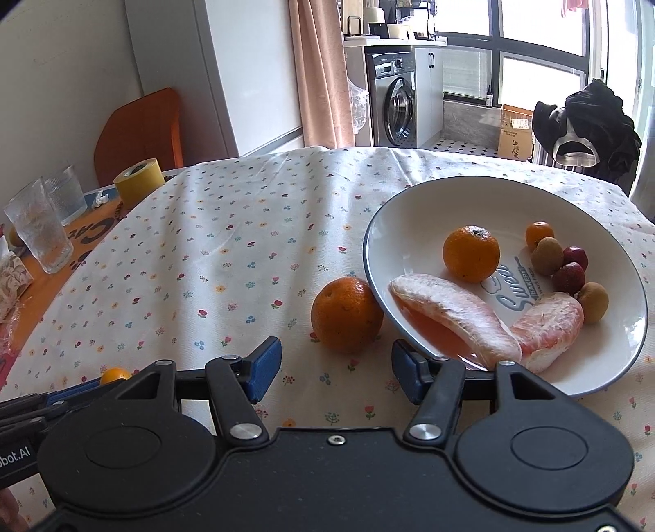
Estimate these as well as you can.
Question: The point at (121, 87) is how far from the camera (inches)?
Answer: 32.8 inches from the camera.

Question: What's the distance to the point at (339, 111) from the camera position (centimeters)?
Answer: Close to 111.8 centimeters.

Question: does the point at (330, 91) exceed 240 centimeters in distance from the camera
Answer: nope

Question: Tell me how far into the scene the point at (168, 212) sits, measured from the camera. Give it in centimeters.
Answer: I'd say 33.7 centimeters.

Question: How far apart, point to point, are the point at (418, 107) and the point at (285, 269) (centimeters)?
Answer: 209.5 centimeters or so.

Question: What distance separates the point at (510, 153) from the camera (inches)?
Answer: Looks like 75.6 inches.

